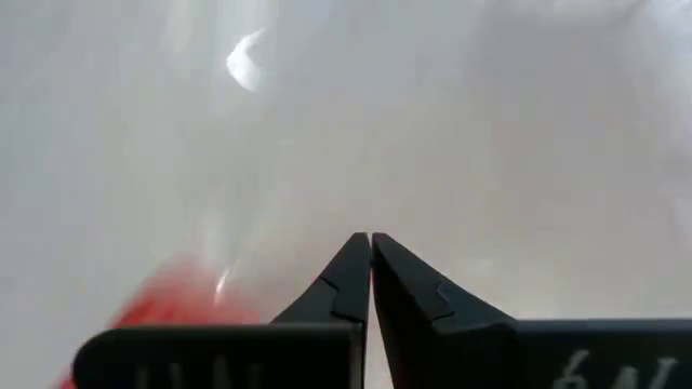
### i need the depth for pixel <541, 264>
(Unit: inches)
around 8in

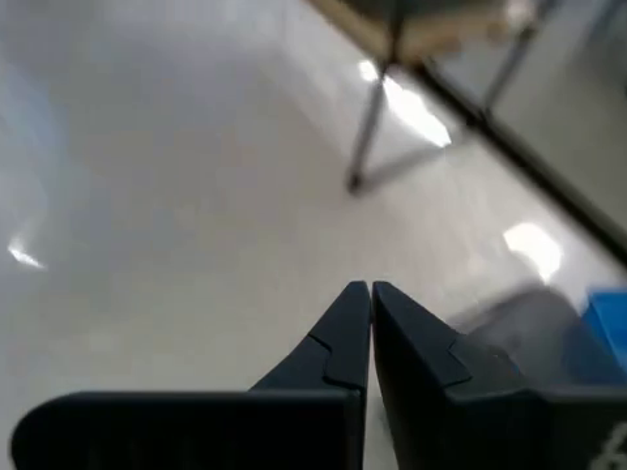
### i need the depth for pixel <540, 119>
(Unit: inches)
around 20in

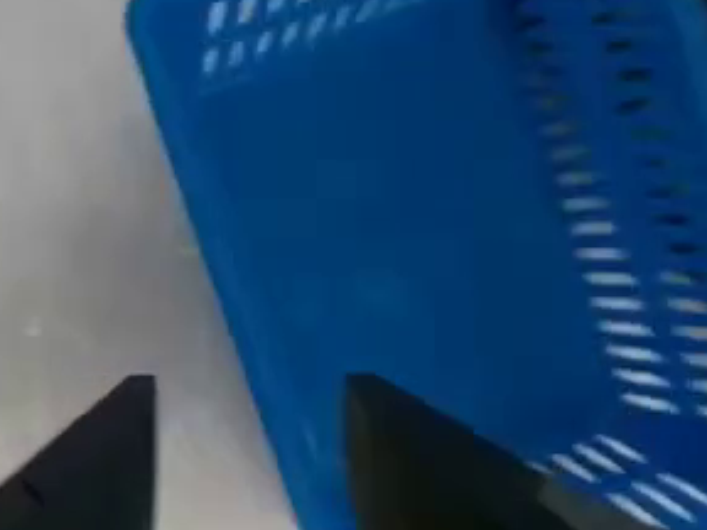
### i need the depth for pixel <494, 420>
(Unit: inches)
around 9in

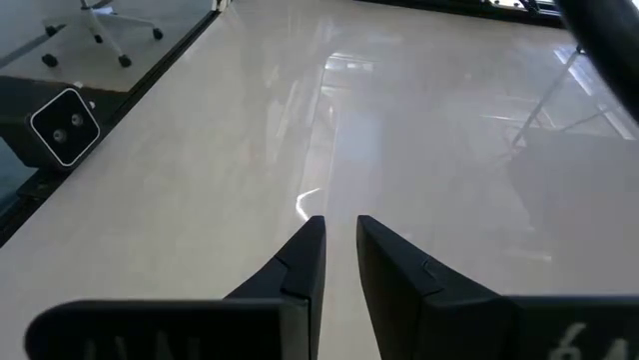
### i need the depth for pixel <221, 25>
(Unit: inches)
around 17in

